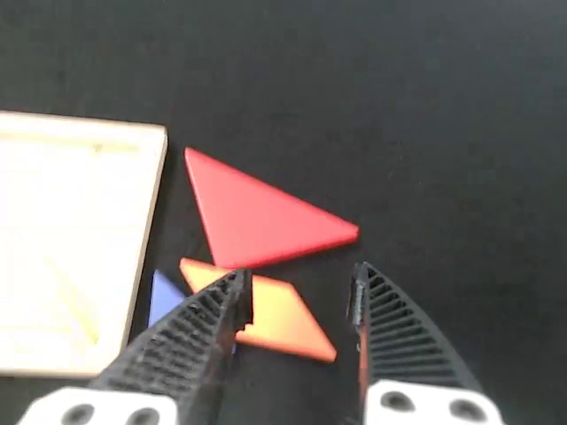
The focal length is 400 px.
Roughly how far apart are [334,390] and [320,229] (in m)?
0.066

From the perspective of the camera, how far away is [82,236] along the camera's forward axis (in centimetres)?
17.2

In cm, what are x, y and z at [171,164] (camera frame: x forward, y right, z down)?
(19.5, -5.2, -2.0)

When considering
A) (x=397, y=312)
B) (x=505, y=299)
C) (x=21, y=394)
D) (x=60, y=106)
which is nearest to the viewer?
(x=397, y=312)

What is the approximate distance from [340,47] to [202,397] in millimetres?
207

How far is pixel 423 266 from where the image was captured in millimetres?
183

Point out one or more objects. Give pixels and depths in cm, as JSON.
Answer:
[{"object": "orange parallelogram", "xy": [276, 317], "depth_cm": 16.7}, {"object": "red triangle", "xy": [261, 217], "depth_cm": 18.5}]

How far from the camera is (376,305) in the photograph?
0.111 meters

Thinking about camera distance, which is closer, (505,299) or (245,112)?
(505,299)

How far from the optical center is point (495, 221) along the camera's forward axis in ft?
0.638

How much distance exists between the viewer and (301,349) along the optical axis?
0.162 metres

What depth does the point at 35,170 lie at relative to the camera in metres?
0.185

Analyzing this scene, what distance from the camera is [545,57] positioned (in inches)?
9.50

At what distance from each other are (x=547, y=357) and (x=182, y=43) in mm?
236

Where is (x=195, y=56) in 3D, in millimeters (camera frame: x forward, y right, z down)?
(225, -46, -84)

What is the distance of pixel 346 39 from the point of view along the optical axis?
0.778 ft

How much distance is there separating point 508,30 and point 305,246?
0.194 m
